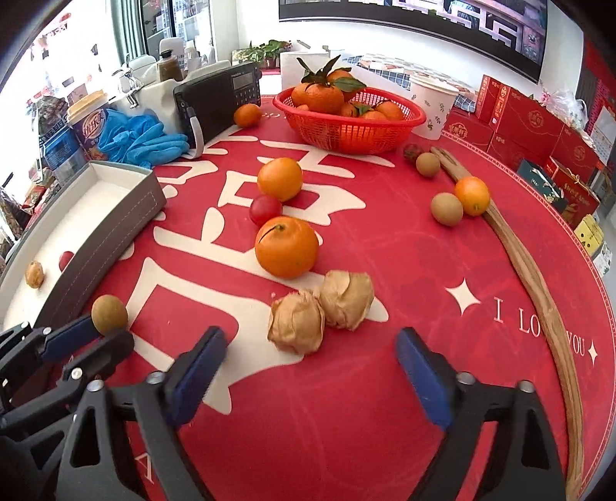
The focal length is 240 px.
The estimated depth of the orange located at (287, 247) from the camera is 11.9 centimeters.
The estimated depth of pixel (299, 99) from the camera is 22.8 centimeters.
The estimated depth of pixel (464, 99) from the camera is 91.7 centimeters.
The estimated depth of pixel (228, 100) from the camera is 25.2 centimeters.
The estimated depth of pixel (276, 315) from the camera is 10.3 centimeters.
The estimated depth of pixel (282, 137) from the camera is 25.4 centimeters.
The estimated distance from the orange located at (287, 247) to pixel (276, 315) is 3.5 centimeters.
Depth comparison of pixel (179, 173) and pixel (331, 213): the farther is pixel (179, 173).
